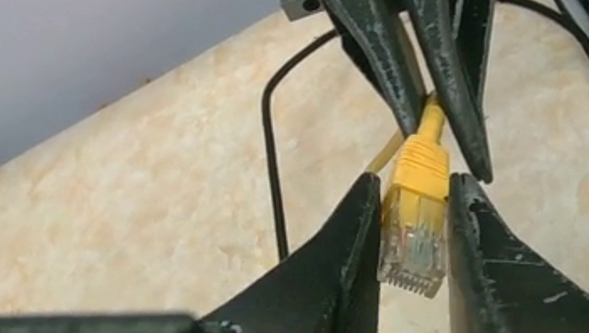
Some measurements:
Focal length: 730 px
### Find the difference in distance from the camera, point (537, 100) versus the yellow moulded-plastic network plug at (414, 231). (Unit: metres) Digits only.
0.344

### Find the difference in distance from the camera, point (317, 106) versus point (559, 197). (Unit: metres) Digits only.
0.194

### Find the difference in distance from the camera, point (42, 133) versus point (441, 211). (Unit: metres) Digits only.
0.798

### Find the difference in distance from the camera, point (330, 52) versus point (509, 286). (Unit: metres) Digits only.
0.571

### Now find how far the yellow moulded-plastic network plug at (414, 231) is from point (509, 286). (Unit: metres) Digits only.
0.052

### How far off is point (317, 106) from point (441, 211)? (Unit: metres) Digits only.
0.480

